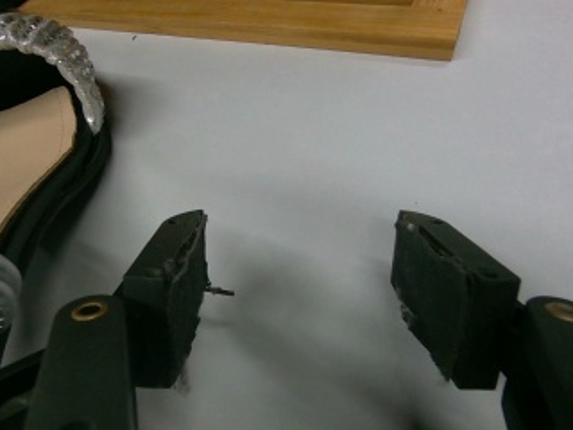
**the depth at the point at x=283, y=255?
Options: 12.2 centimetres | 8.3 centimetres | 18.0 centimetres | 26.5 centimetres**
12.2 centimetres

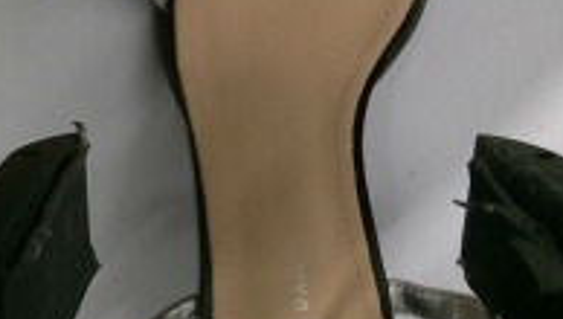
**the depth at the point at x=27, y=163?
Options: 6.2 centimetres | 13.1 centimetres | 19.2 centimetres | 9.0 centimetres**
9.0 centimetres

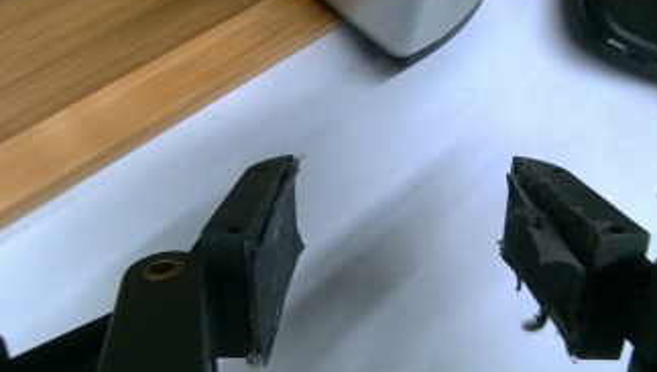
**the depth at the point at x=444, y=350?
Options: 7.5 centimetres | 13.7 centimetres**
13.7 centimetres

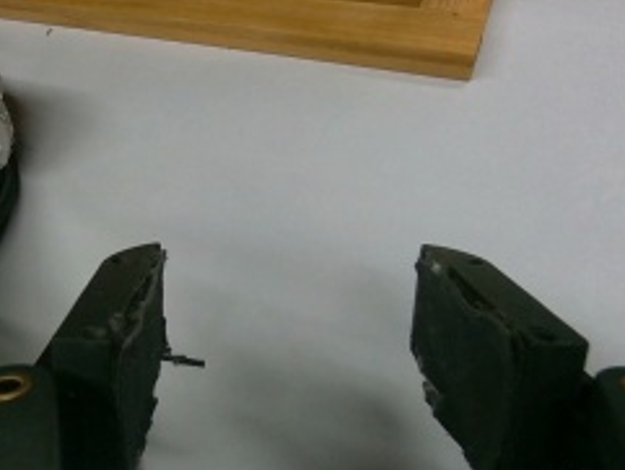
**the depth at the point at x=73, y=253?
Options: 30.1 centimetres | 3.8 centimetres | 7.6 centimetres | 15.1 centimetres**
15.1 centimetres

